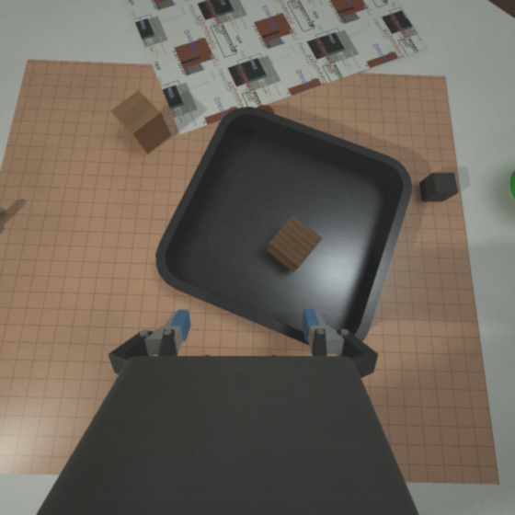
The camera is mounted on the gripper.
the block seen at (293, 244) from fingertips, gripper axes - right by 0.04 m; up by 0.04 m; forward by 0.04 m
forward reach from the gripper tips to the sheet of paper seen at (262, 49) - 0.21 m
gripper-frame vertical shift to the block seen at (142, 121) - up by 0.13 m
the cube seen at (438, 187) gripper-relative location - right by 0.17 m; up by 0.08 m; forward by 0.09 m
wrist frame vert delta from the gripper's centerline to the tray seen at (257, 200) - up by 0.06 m
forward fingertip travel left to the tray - 0.10 m
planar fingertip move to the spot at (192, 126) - left by 0.06 m; up by 0.13 m
